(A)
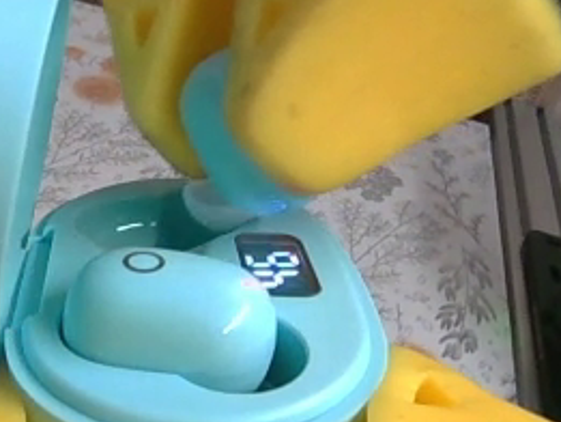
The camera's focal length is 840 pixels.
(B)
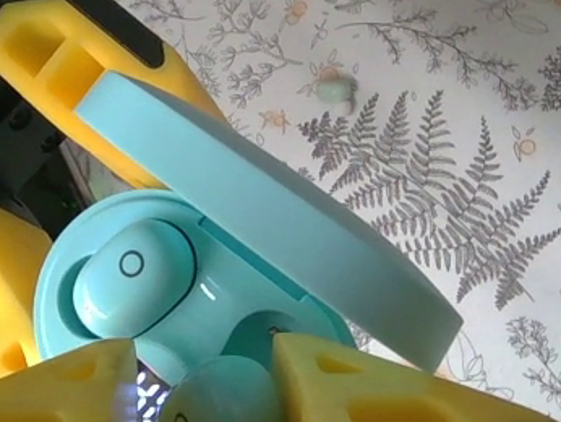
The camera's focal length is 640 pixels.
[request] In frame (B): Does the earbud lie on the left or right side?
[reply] left
